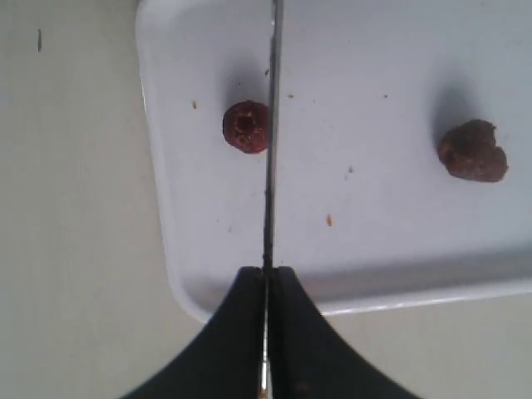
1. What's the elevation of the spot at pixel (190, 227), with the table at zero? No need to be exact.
0 inches
